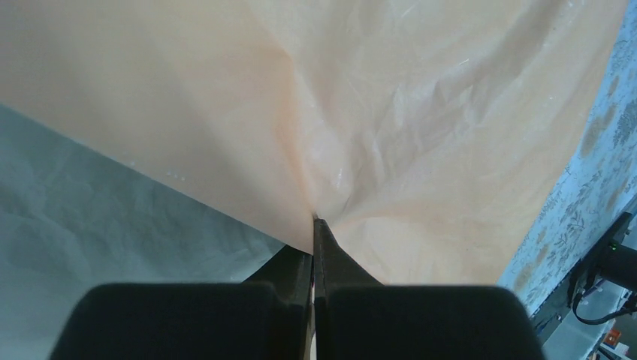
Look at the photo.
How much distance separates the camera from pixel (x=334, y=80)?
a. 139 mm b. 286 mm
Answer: a. 139 mm
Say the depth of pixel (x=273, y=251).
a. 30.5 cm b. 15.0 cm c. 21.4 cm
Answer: b. 15.0 cm
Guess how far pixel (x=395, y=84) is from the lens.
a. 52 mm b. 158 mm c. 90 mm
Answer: b. 158 mm
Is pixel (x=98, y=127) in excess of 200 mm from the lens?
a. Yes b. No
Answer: b. No
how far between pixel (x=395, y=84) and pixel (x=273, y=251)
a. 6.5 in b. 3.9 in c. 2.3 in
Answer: b. 3.9 in
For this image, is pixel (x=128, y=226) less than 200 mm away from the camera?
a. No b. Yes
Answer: b. Yes
